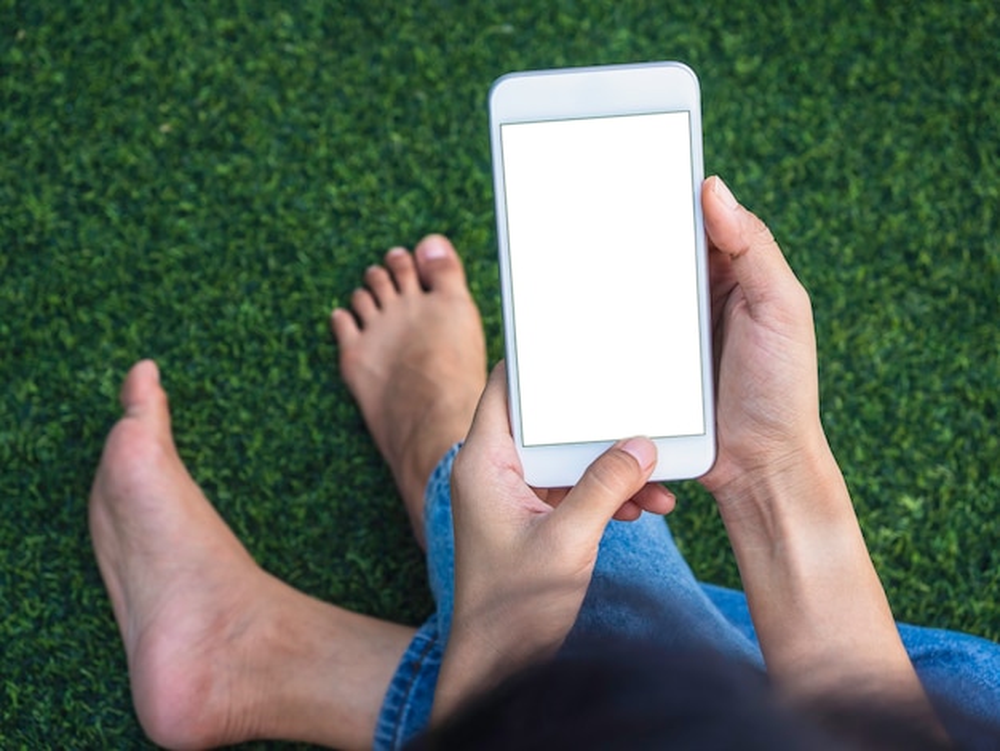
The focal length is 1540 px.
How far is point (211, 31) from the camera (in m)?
0.75
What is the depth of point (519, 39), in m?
0.76
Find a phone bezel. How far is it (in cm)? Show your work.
Location: (585, 104)
Opposite edges: (595, 69), (652, 478)
Size in the image = √((652 − 595)² + (478 − 69)²) = 413 px
True size ≈ 14.9 cm
Depth = focal length × true size / size in the image = 1540 × 14.9 / 413 = 55.6 cm
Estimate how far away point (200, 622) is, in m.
0.69
